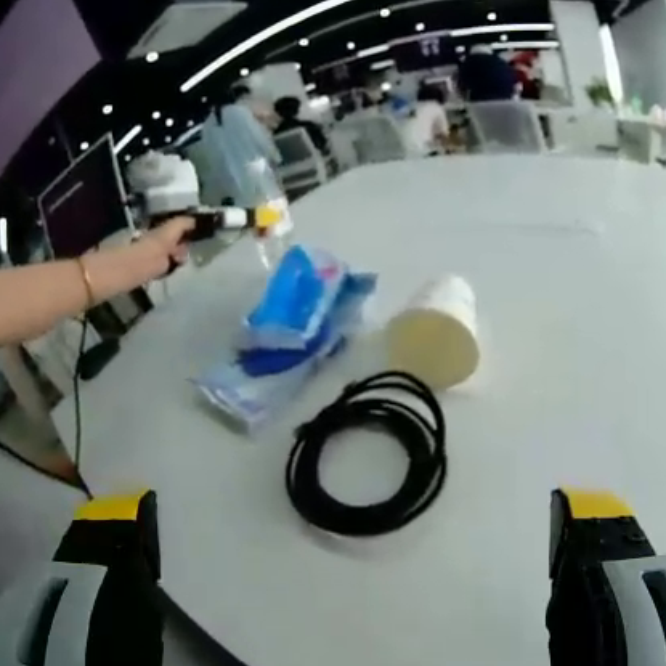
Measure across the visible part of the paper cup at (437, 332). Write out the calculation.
Real size ≈ 6.3 cm
Edge pixels: (388, 336), (476, 329)
Apparent size = sqrt((476 - 388)^2 + (336 - 329)^2) = 88 px
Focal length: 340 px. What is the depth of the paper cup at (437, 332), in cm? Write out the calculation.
Distance from the camera = focal length * real size / apparent size = 340 * 6.3 / 88 = 24.3 cm
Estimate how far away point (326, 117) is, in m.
3.009
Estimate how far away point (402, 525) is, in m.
0.177
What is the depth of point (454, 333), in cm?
22.4
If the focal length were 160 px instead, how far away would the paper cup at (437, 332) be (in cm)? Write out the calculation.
Distance from the camera = focal length * real size / apparent size = 160 * 6.3 / 88 = 11.5 cm
